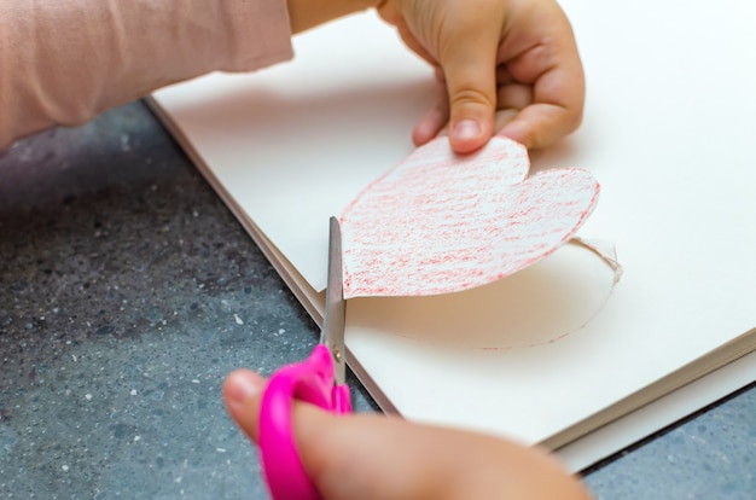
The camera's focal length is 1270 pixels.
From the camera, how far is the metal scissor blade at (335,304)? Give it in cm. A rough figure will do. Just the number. 45
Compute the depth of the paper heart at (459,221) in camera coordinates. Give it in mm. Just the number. 462
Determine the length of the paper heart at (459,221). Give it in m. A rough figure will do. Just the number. 0.09
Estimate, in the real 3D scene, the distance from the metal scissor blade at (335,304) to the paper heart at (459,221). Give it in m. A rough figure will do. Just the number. 0.06
